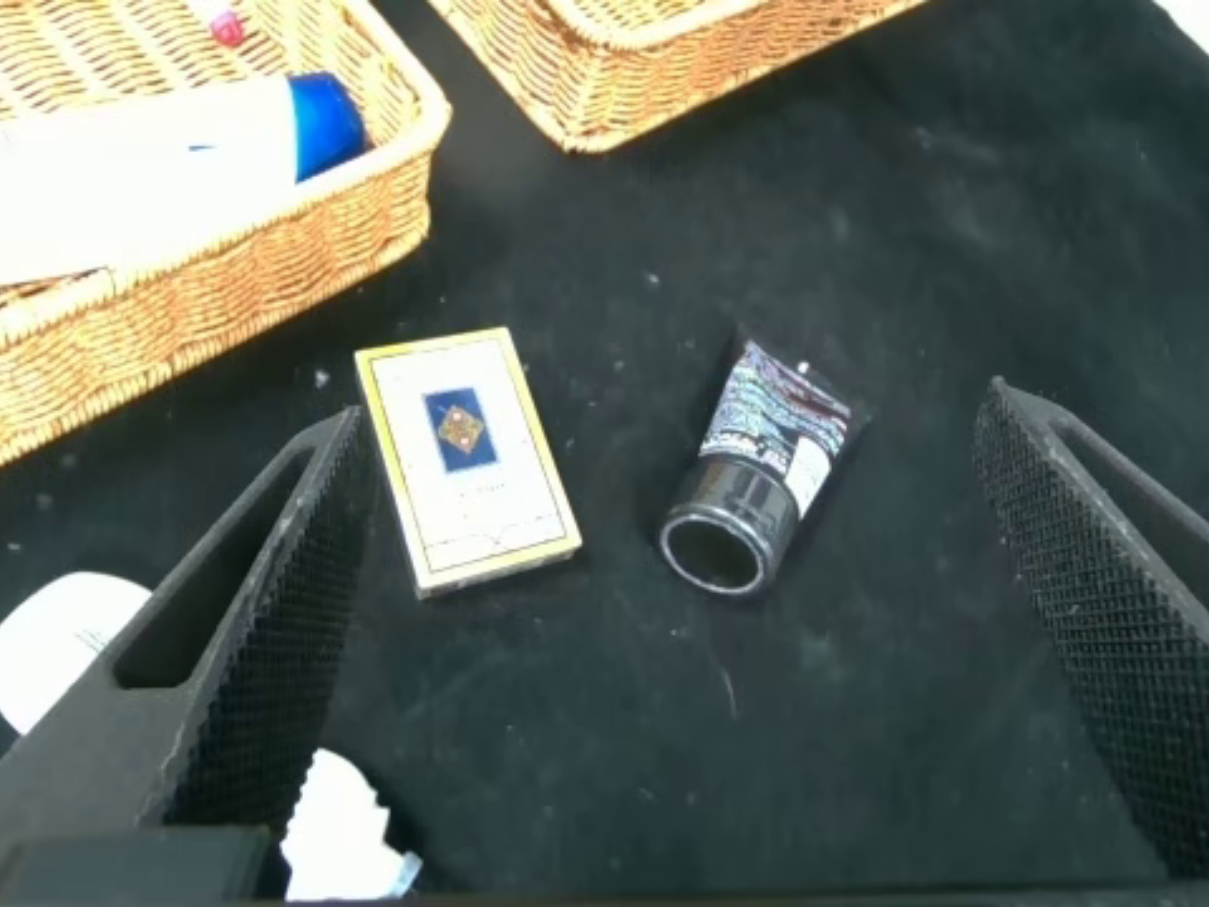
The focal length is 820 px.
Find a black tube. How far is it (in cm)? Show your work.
Position in the image: (784, 427)
Endpoints: (702, 451), (811, 503)
Span in pixels = √((811 - 702)² + (503 - 451)²) = 121 px
True span ≈ 4.6 cm
Distance = focal length × true span / span in pixels = 820 × 4.6 / 121 = 31.2 cm
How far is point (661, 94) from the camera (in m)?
0.406
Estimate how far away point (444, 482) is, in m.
0.300
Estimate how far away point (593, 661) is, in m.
0.300
